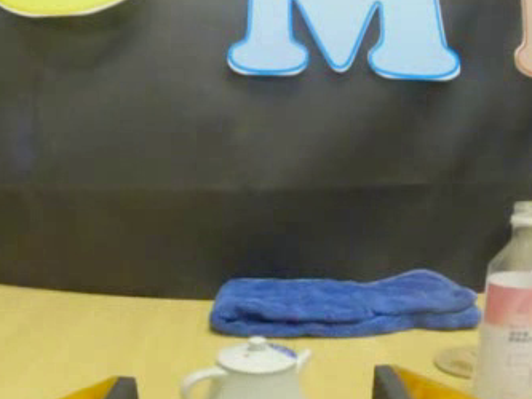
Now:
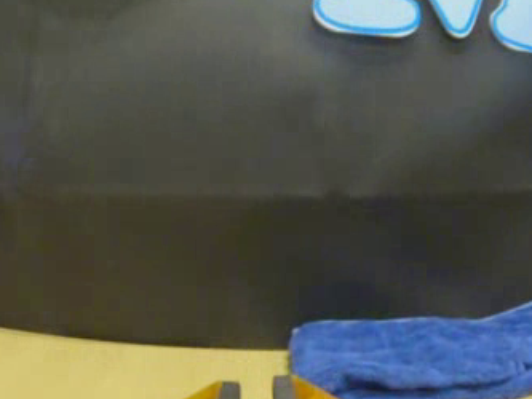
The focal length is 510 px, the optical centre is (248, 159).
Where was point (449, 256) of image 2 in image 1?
[337, 234]
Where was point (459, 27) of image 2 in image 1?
[340, 64]
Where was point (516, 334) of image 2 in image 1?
[385, 293]
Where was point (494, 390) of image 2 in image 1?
[345, 327]
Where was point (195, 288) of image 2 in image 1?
[152, 255]
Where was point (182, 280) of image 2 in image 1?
[143, 249]
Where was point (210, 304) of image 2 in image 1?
[162, 266]
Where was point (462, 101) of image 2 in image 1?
[346, 119]
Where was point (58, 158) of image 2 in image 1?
[57, 167]
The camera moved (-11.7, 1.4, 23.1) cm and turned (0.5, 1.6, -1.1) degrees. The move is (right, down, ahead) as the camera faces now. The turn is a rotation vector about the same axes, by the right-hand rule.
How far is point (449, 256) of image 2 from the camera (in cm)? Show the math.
In image 1: (337, 234)
Lens distortion: too large to triangulate
Depth ≈ 54.5 cm
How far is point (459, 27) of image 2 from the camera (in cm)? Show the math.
In image 1: (340, 64)
Lens distortion: too large to triangulate
Depth ≈ 54.6 cm
